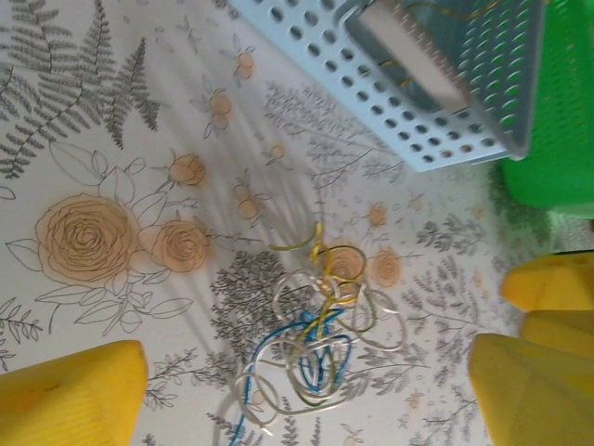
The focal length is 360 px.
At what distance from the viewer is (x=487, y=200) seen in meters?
0.358

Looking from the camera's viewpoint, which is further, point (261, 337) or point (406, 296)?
point (406, 296)

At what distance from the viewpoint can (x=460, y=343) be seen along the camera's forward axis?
29.9 cm

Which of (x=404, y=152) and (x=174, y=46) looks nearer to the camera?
(x=174, y=46)

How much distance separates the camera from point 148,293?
170 mm

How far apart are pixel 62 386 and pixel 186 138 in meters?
0.145

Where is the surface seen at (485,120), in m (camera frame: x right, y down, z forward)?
(0.108, -0.060, 0.208)

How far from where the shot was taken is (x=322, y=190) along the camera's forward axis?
0.784 feet

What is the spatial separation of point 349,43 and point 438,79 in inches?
2.13

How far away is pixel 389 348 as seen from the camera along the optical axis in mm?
252

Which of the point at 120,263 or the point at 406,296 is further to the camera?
the point at 406,296

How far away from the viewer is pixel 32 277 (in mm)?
145

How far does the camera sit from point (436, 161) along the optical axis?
27.1 centimetres

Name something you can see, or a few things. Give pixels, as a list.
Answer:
- cables [315, 344]
- blue basket [417, 85]

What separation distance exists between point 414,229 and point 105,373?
0.249m

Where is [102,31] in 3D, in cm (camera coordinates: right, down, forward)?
(-9.7, -9.4, 17.5)

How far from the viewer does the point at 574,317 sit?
0.469 feet

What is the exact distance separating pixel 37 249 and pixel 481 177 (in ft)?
1.184
